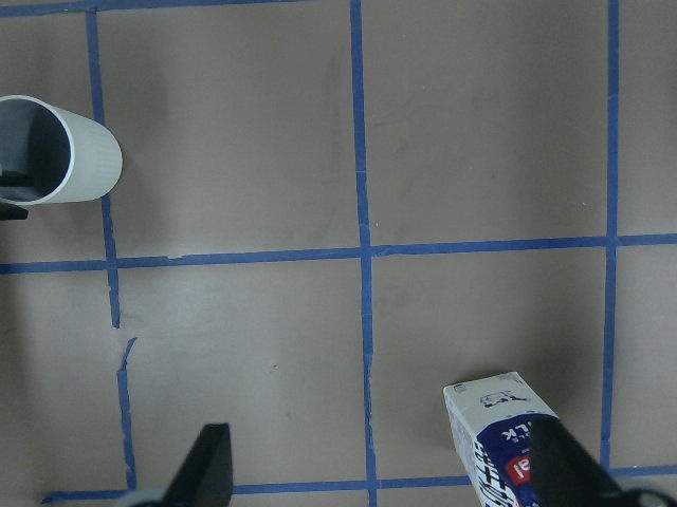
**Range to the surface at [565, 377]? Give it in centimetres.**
That's 49.0 cm.

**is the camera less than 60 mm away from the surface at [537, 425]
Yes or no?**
No.

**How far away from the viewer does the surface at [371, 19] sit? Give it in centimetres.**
Approximately 44.8 cm.

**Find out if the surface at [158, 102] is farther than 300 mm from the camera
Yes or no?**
Yes.

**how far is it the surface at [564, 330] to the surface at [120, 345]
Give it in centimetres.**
Around 43.7 cm, point to point.

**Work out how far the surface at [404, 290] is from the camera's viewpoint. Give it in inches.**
The camera is 18.8 in from the surface at [404, 290].

